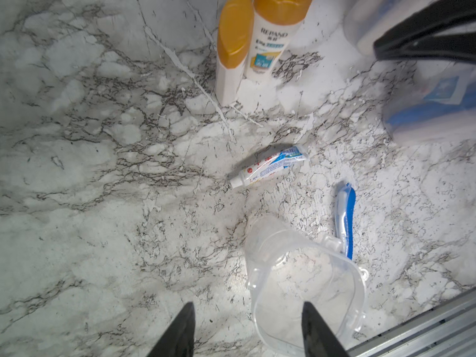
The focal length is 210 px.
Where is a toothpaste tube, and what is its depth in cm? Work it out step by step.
Pixel: (286, 158)
Opposite edges: (230, 183), (304, 150)
Size in the image = √((304 − 230)² + (183 − 150)²) = 81 px
Real size ≈ 9.8 cm
Distance from the camera = focal length × real size ÷ size in the image = 210 × 9.8 ÷ 81 = 25.4 cm
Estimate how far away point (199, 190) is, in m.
0.257
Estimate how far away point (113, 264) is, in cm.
24.9
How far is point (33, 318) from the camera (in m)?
0.241
